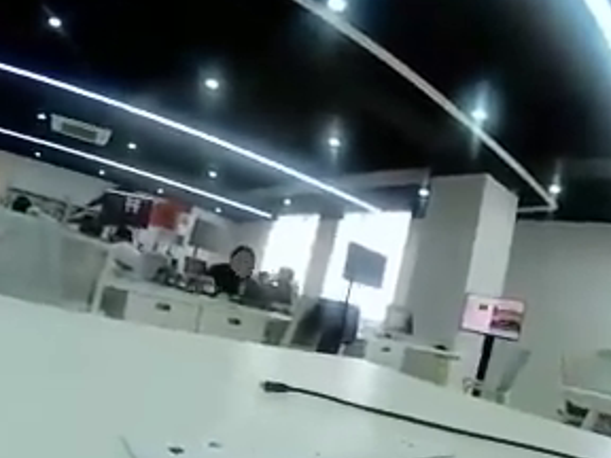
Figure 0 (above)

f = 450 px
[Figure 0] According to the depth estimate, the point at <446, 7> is 2.55 m from the camera.
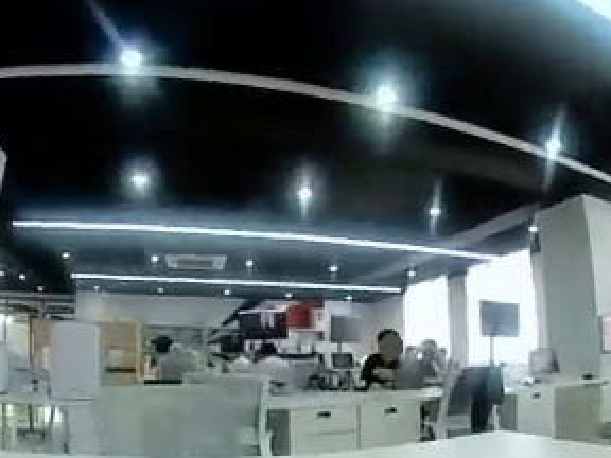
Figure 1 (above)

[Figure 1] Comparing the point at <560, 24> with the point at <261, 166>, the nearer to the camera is the point at <560, 24>.
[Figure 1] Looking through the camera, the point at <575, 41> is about 2.32 m away.
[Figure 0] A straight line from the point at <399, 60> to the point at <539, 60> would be 1.00 m long.
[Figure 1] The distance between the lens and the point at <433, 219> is 5.30 m.
